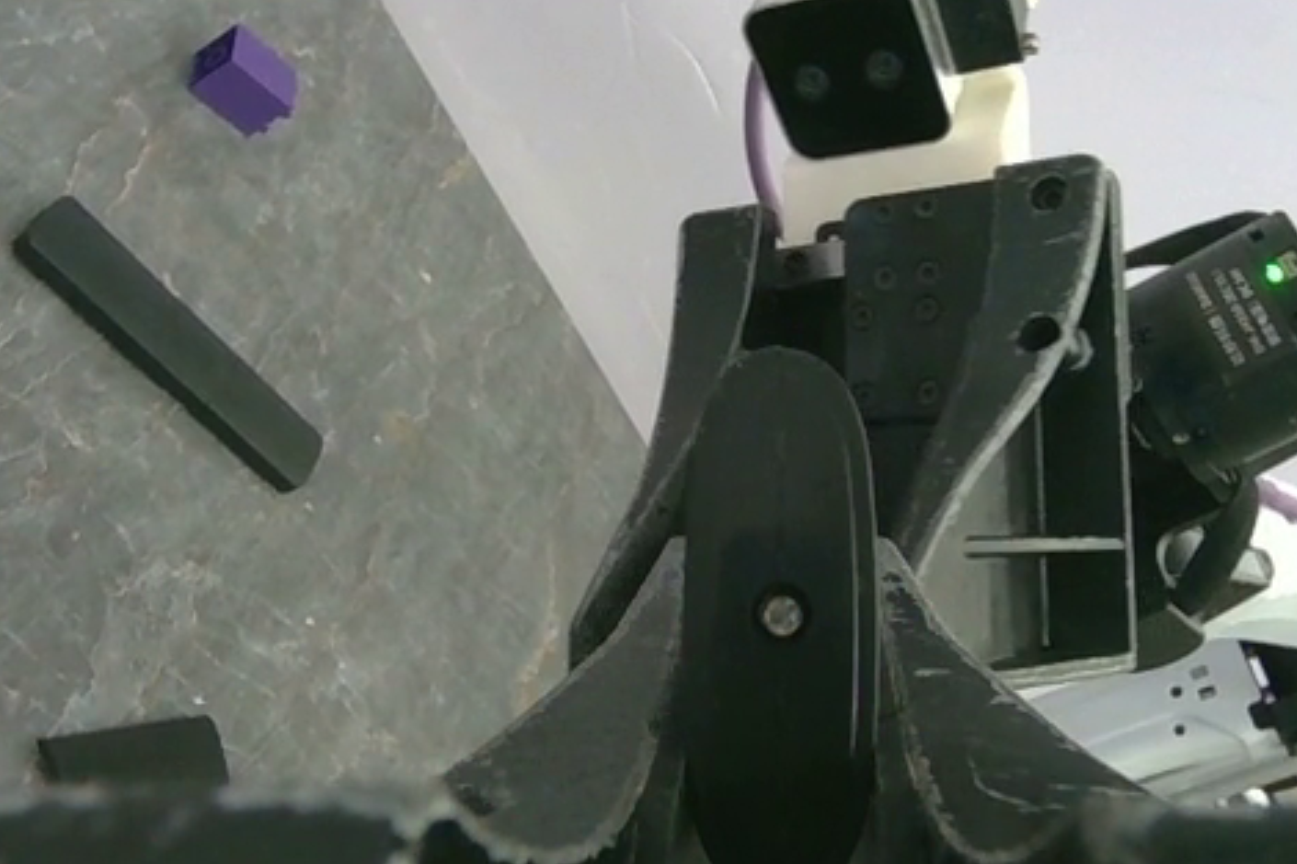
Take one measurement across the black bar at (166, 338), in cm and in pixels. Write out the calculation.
True size: about 15.2 cm
Edges: (34, 218), (312, 470)
Size in pixels = sqrt((312 - 34)^2 + (470 - 218)^2) = 375 px
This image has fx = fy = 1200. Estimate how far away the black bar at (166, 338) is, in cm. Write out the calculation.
Distance from the camera = focal length * true size / size in pixels = 1200 * 15.2 / 375 = 48.6 cm
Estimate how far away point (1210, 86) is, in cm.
79.7
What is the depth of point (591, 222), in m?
0.887
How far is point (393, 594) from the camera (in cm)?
57.3
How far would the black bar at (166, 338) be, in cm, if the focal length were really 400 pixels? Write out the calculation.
Distance from the camera = focal length * true size / size in pixels = 400 * 15.2 / 375 = 16.2 cm
